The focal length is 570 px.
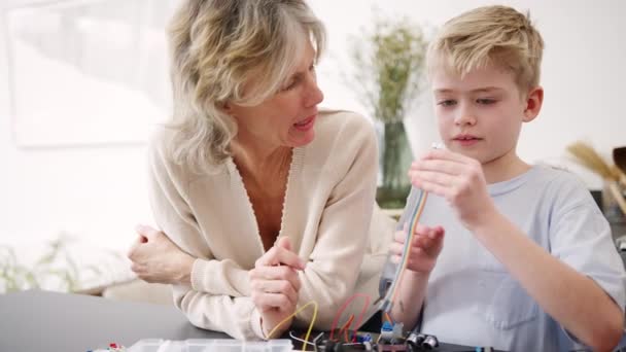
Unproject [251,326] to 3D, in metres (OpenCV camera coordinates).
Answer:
(-0.11, 0.26, 1.00)

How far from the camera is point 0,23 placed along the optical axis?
3430 millimetres

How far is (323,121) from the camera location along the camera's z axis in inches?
48.9

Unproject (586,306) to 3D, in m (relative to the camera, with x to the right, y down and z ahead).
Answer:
(0.37, 0.18, 0.77)

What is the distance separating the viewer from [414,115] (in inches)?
87.3

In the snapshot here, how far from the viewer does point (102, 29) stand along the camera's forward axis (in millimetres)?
3041

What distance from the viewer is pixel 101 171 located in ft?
10.4

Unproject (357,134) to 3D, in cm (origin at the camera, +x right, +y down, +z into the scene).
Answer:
(9, -9, 120)

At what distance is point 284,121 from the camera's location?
44.1 inches

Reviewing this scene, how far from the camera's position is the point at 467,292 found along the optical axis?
947mm

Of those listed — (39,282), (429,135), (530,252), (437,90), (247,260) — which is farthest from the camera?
(39,282)

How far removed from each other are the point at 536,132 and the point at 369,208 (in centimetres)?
113

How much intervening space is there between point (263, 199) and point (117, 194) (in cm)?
212

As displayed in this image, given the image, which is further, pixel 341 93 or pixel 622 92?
pixel 341 93

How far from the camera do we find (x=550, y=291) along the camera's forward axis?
777mm

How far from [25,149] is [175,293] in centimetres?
271

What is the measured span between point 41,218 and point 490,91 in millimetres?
3181

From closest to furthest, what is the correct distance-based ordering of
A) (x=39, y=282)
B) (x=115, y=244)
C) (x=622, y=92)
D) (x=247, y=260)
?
(x=247, y=260)
(x=622, y=92)
(x=39, y=282)
(x=115, y=244)

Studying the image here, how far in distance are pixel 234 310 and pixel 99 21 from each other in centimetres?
248

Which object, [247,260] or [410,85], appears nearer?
[247,260]

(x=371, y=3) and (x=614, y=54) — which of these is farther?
(x=371, y=3)

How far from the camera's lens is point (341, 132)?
3.95 ft

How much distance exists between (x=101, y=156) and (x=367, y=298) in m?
2.39
